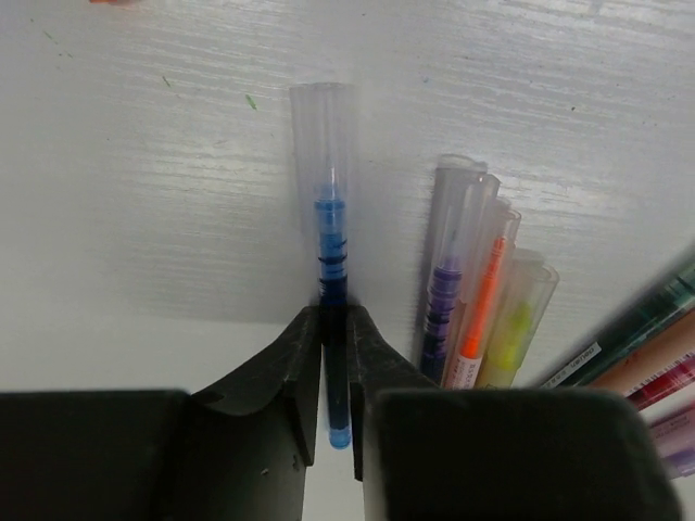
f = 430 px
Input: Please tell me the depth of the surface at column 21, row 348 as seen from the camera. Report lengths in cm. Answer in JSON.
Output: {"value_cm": 15.9}
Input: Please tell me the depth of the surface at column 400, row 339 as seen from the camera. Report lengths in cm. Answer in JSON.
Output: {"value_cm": 15.4}
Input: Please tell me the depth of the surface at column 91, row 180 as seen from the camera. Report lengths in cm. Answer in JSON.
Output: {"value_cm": 12.3}
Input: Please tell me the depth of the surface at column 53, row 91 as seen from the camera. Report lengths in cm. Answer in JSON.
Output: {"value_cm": 11.0}
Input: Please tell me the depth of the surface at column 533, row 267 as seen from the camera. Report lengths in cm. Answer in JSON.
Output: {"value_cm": 13.6}
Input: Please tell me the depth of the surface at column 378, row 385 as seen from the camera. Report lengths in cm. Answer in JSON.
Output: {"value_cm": 7.9}
